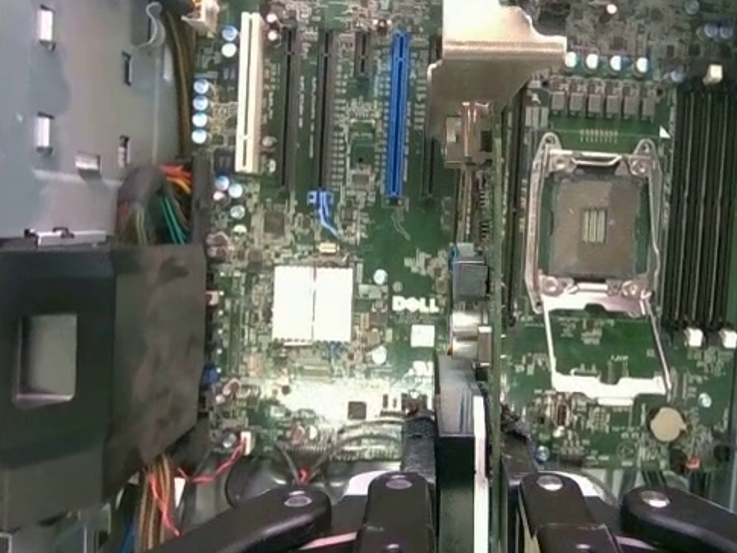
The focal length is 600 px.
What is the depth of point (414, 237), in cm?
34.2
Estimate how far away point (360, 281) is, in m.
0.34
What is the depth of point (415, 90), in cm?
33.7
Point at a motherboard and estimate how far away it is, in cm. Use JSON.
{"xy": [362, 227], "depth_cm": 34.0}
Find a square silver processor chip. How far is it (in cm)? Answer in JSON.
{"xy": [594, 208], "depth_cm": 34.3}
